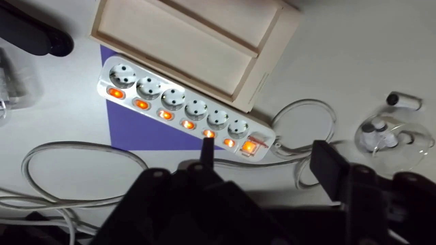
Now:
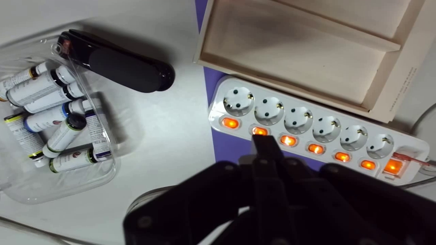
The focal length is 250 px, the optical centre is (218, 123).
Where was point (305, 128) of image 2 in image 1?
[180, 107]
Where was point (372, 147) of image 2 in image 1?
[236, 130]
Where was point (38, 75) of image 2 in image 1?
out of view
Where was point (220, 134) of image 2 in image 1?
[114, 102]
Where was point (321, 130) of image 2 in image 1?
[195, 111]
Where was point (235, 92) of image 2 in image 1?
[123, 68]
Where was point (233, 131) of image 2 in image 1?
[118, 100]
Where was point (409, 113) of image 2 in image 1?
[270, 108]
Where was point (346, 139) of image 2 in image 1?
[216, 120]
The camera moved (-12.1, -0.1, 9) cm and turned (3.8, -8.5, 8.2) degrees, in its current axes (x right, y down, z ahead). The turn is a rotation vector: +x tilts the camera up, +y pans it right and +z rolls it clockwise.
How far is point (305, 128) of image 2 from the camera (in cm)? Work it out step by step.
In image 1: (180, 107)
Lens distortion: small
Corrected for the turn = (180, 107) rotated by (-3.8, 8.5, -8.2) degrees = (217, 127)
Disparity in x = 217 - 305 = -88 px
Pixels from centre = 217 - 218 = -1 px
Depth = (focal length × move right - pixels from centre × move ahead) / disparity = (250 × (-12.1) - (-1) × 9) / (-88) = (-3025 - (-9)) / (-88) = -3016 / (-88) = 34.3 cm
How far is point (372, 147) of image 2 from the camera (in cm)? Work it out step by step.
In image 1: (236, 130)
Lens distortion: small
Corrected for the turn = (236, 130) rotated by (-3.8, 8.5, -8.2) degrees = (276, 142)
Disparity in x = 276 - 372 = -96 px
Pixels from centre = 276 - 218 = 58 px
Depth = (focal length × move right - pixels from centre × move ahead) / disparity = (250 × (-12.1) - 58 × 9) / (-96) = (-3025 - 522) / (-96) = -3547 / (-96) = 36.9 cm
